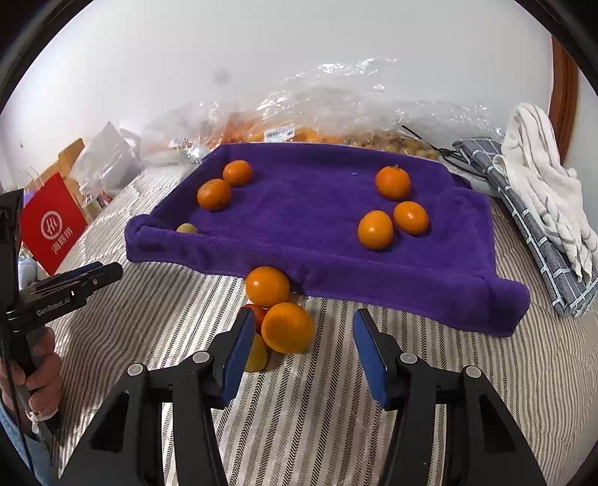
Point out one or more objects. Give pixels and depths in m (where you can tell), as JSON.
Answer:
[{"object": "grey checked cloth", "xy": [538, 243]}, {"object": "red paper bag", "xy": [52, 224]}, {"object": "small yellow fruit", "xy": [186, 228]}, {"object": "white towel", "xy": [542, 179]}, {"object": "red fruit", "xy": [258, 314]}, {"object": "purple towel", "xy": [310, 209], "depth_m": 0.245}]

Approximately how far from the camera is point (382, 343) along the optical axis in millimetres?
84

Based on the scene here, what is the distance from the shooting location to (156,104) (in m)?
0.412

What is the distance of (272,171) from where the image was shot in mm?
309

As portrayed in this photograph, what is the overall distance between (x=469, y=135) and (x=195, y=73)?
1.865 ft

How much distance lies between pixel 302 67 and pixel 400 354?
1.548 feet

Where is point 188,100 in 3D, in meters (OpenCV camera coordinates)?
(-0.271, -0.364, 0.405)

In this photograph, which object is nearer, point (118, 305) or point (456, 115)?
point (118, 305)

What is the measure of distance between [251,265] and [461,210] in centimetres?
20.9

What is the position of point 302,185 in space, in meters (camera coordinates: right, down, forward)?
(-0.001, -0.086, 0.279)

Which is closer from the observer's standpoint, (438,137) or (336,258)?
(336,258)

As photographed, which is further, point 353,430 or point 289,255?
point 289,255

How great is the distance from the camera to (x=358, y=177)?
0.286m

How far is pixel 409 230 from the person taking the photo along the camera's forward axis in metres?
0.202

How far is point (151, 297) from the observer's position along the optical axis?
181mm

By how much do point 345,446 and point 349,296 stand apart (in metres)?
0.109

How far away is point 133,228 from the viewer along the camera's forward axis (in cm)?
19.4

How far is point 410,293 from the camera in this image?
0.151 meters
